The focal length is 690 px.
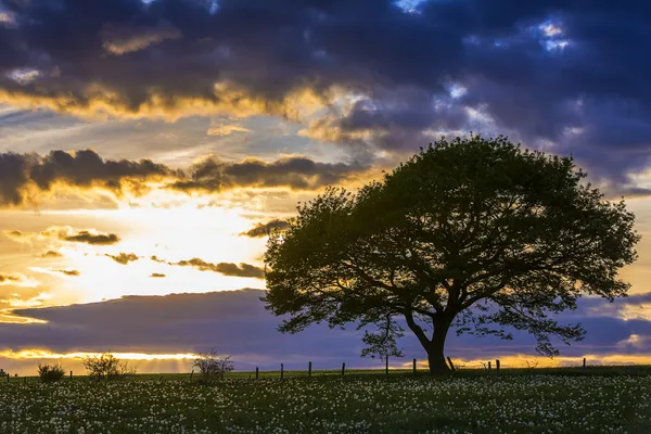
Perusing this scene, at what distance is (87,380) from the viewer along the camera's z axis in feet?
205

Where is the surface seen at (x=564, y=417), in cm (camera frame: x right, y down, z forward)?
(1092, 914, 3139)

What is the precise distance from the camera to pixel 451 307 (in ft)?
193

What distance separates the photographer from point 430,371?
58.3m

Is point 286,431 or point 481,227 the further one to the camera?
point 481,227

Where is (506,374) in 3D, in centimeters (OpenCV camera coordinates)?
(1485, 1298, 5653)

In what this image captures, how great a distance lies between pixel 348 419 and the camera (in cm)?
3161

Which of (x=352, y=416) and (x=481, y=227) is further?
(x=481, y=227)

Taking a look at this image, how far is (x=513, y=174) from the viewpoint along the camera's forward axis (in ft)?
179

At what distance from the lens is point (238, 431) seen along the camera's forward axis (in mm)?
29391

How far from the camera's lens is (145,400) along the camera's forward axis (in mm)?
39125

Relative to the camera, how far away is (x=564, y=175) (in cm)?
5553

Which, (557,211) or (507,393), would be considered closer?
(507,393)

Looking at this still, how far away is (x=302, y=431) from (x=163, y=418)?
26.6 feet

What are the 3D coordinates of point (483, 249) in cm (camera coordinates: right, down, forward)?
(1279, 259, 5572)

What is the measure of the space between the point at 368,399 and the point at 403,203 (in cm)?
2128

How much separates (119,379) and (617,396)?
40.6 metres

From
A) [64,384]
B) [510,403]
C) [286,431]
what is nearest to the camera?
[286,431]

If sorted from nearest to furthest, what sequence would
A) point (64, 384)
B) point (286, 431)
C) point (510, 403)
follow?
point (286, 431) → point (510, 403) → point (64, 384)

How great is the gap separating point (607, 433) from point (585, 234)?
28.4 metres

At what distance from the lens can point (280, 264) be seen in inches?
2372

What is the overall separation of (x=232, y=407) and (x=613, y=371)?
3610cm

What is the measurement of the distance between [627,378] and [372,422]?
2869cm
